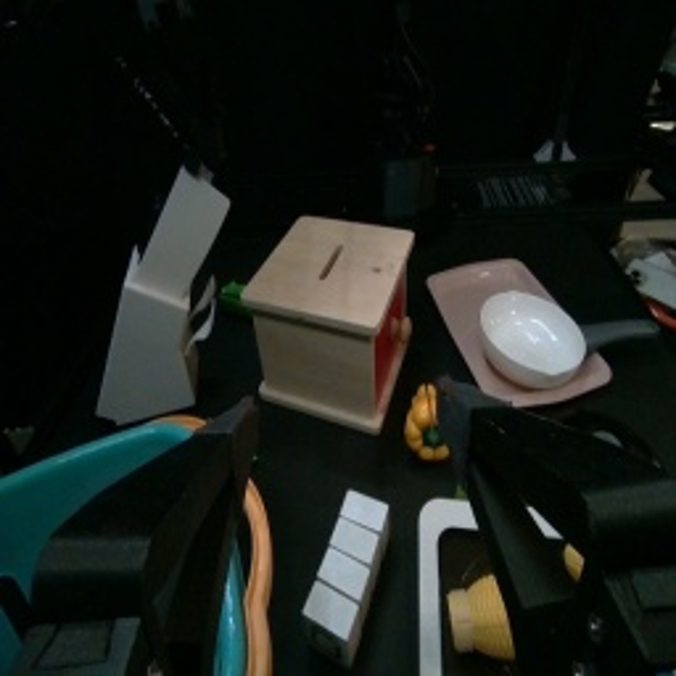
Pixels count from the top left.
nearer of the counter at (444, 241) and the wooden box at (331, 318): The wooden box.
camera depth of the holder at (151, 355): 39.2 cm.
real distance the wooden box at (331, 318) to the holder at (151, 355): 17.8 cm.
